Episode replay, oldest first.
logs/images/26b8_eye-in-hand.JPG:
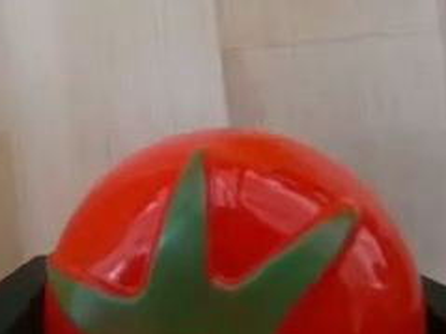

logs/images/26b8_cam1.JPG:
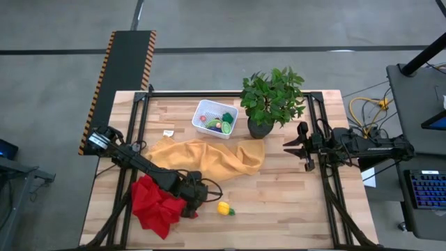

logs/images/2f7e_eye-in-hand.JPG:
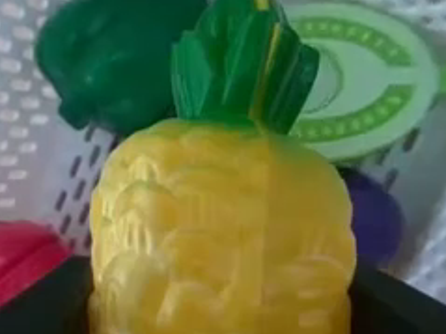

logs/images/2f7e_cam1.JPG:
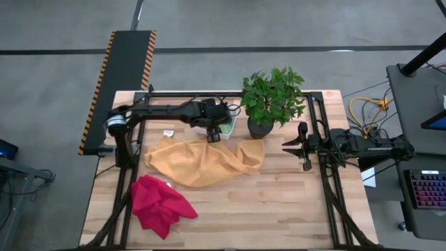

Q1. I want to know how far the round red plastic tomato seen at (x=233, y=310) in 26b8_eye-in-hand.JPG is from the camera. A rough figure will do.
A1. 0.07 metres.

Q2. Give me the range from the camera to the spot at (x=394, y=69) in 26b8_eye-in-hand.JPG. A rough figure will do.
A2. 0.15 metres.

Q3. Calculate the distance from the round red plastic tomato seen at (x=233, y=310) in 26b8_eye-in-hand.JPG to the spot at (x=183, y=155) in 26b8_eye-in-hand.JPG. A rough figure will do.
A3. 0.02 metres.

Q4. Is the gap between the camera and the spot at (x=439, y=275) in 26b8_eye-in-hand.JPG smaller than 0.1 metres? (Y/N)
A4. N.

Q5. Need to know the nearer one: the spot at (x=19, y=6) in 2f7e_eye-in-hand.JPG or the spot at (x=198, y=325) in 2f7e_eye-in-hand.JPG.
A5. The spot at (x=198, y=325) in 2f7e_eye-in-hand.JPG.

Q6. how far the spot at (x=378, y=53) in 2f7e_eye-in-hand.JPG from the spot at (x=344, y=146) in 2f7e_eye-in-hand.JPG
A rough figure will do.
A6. 0.03 metres.

